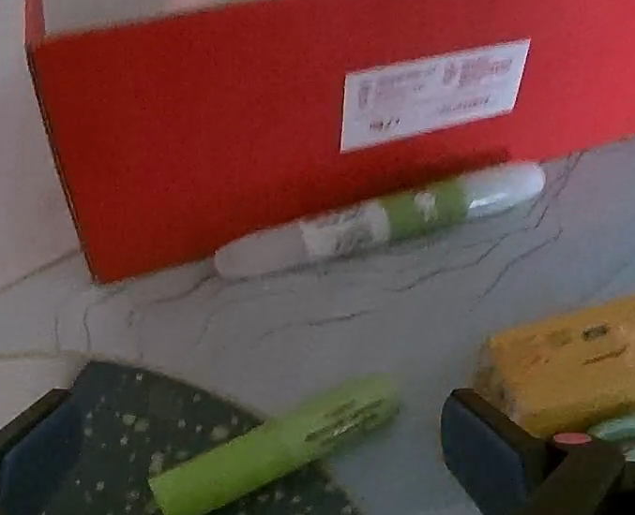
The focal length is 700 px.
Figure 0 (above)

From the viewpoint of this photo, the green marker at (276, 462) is 19.5 centimeters away.
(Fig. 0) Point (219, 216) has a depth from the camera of 25.0 centimeters.
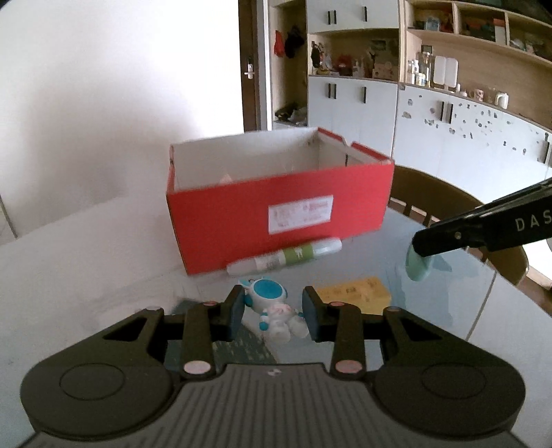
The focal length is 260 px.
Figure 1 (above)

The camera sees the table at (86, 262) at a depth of 29.5 centimeters.
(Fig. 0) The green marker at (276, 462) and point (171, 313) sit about 7.6 centimeters from each other.
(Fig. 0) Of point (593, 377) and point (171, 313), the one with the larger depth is point (171, 313).
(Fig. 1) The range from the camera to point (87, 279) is 26.7 centimeters.
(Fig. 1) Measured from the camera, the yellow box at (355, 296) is 21.0 centimeters away.
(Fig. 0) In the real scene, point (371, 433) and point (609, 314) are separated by 8.3 centimeters, point to point.
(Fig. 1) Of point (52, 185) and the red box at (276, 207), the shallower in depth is the red box at (276, 207).
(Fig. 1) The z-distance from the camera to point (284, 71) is 254.6 centimeters.
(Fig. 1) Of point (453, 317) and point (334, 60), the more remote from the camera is point (334, 60).
